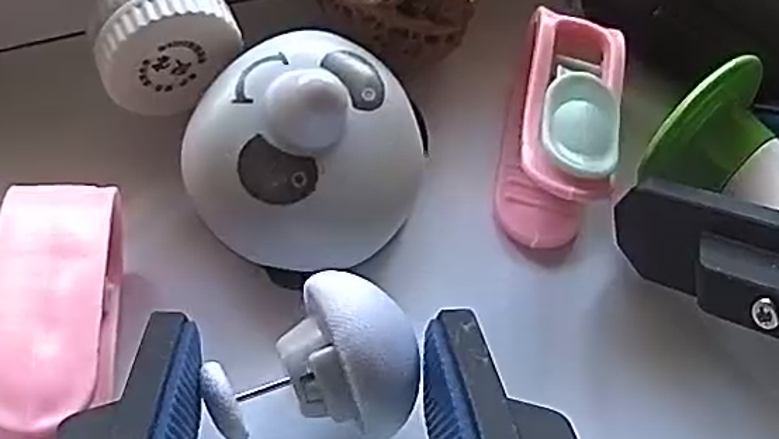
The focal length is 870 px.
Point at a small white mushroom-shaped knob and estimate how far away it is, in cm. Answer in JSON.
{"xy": [359, 365], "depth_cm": 10.6}
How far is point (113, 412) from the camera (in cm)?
9.5
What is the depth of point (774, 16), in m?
0.158
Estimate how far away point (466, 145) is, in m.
0.167
